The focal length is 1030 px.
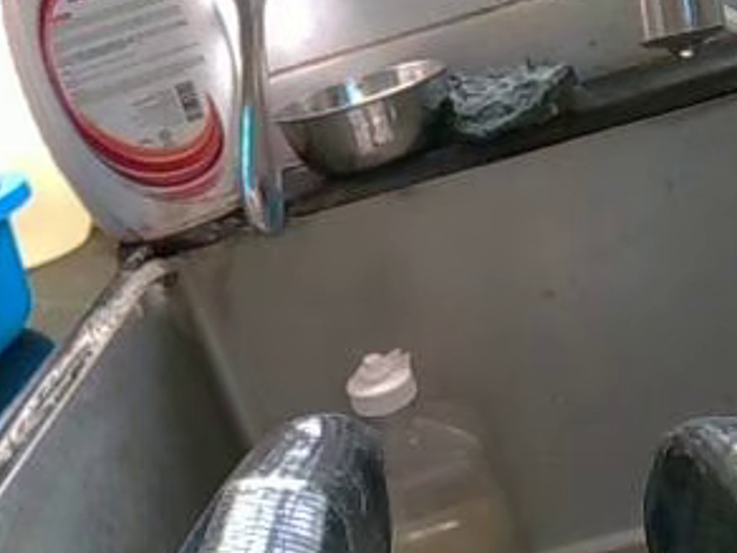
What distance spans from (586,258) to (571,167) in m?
0.045

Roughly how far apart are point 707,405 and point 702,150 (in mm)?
133

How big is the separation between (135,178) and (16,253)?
0.324ft

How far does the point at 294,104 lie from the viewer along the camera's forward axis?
49.3 cm

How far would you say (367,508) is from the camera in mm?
85

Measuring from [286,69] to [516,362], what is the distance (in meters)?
0.182

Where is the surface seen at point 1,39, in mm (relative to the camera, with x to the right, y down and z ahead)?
(-162, -104, 473)

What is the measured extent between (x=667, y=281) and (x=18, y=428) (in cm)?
30.4

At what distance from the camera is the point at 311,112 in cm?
48.0

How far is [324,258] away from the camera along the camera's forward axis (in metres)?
0.480

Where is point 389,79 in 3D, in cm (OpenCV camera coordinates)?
(1.2, -9.4, 49.8)

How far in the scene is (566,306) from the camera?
0.484 meters

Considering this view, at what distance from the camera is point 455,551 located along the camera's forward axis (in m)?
0.457

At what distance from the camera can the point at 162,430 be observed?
0.409 m

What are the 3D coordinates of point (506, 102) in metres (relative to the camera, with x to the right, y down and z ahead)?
(0.063, -0.077, 0.454)

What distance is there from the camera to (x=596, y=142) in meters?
0.457

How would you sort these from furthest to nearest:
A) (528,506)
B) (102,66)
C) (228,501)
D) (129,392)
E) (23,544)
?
1. (528,506)
2. (102,66)
3. (129,392)
4. (23,544)
5. (228,501)

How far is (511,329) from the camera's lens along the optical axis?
0.490 meters

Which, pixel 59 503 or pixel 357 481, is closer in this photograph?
pixel 357 481

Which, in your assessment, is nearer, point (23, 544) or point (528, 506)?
point (23, 544)

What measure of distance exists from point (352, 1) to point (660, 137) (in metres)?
0.161

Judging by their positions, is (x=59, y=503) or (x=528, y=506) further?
(x=528, y=506)

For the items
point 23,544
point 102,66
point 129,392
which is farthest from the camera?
point 102,66
